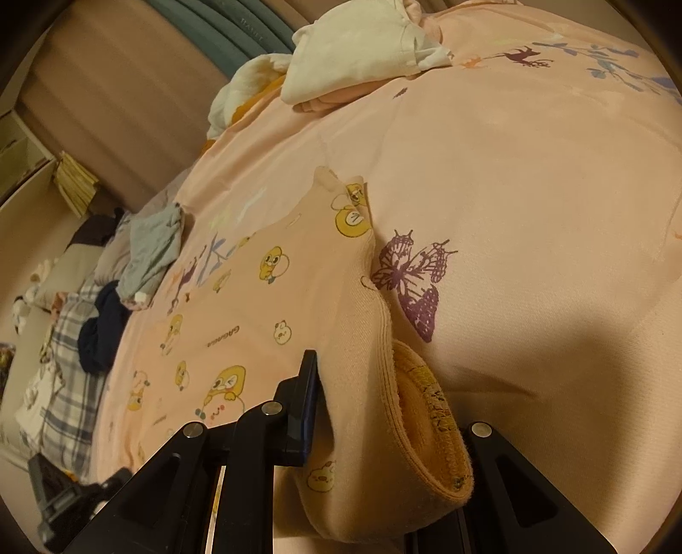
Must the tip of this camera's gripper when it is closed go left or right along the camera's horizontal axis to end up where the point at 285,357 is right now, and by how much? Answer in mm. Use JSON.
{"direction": "left", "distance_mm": 29}

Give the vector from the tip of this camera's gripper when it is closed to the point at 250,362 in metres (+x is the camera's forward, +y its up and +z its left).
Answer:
(0.011, -0.003, 0.052)

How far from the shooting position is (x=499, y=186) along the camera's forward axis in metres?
0.111

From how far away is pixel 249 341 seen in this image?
0.150 meters

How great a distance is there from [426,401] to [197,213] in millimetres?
653

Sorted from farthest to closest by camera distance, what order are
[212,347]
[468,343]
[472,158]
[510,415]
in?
[212,347] > [472,158] > [468,343] > [510,415]

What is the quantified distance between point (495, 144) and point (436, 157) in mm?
43

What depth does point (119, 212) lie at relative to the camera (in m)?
1.024

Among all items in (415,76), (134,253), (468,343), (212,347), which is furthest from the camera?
(134,253)

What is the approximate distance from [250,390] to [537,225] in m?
0.161

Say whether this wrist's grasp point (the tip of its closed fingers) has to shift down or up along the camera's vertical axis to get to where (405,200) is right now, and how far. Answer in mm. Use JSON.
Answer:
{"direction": "up", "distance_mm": 92}

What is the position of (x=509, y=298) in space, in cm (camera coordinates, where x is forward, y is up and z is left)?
(8.5, -0.2, -6.3)

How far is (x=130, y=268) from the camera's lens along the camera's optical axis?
21.46 inches

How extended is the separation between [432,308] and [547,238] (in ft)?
0.197

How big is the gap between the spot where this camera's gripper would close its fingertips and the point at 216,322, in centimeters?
11.1

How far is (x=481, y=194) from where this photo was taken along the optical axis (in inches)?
4.58

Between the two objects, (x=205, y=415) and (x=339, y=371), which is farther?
(x=205, y=415)

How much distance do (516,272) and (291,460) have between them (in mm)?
103

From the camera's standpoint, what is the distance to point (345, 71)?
0.300 m

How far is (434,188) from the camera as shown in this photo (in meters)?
0.139

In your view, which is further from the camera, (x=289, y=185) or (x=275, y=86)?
(x=275, y=86)

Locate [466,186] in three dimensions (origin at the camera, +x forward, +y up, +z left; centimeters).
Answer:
(12.5, 5.8, -6.9)

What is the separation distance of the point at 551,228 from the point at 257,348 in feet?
0.530

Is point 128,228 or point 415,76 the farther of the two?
point 128,228

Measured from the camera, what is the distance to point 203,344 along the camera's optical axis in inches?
7.08

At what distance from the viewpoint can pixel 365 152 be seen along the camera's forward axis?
21.6 cm

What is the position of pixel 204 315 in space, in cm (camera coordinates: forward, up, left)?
(20.2, -1.9, 11.5)
